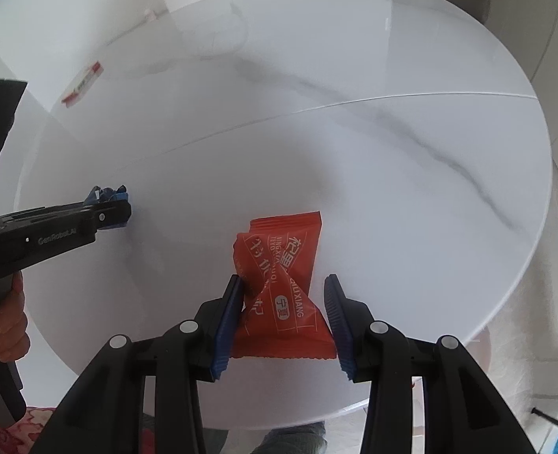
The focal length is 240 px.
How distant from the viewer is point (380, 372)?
0.056m

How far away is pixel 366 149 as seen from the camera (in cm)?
17.6

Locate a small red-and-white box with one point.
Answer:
[83,83]

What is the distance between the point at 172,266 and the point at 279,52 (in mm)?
270

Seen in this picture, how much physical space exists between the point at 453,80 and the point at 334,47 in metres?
0.152

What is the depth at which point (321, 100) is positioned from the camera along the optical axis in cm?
20.3

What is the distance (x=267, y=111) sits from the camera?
0.208 metres

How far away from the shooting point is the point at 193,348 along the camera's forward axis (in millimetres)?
71

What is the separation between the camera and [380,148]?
6.85 inches

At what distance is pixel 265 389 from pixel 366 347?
9.5 centimetres

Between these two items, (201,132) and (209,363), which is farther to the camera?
(201,132)

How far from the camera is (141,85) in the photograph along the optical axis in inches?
11.44

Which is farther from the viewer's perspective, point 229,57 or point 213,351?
point 229,57

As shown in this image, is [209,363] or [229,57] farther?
[229,57]

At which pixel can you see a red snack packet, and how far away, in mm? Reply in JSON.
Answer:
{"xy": [283, 276], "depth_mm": 96}

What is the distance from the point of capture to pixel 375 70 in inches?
8.21

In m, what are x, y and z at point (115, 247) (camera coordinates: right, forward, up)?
(-0.153, 0.189, -0.020)

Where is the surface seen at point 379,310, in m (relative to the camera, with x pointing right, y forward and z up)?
(0.062, 0.136, -0.052)

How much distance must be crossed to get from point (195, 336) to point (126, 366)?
27 millimetres

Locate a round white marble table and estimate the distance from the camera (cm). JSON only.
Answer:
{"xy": [402, 158], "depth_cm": 16.8}
